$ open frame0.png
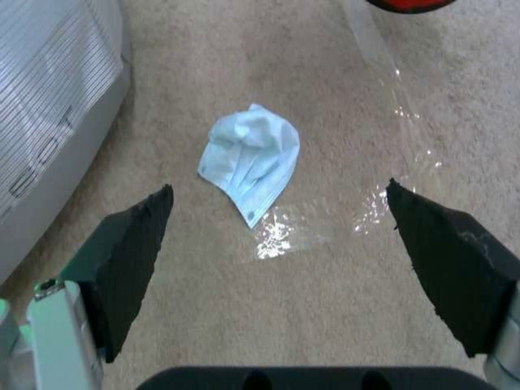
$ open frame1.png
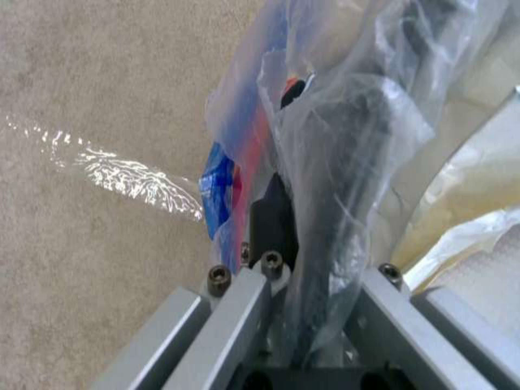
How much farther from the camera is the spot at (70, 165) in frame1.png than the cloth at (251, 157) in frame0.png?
0.071 m
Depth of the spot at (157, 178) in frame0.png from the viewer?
0.309 m
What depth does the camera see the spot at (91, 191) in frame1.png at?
0.374 m
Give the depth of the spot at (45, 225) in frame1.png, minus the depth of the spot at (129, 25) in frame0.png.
-0.060 m
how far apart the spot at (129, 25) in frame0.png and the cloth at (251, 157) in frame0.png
0.287 m
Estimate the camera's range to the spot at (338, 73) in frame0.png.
0.375 m
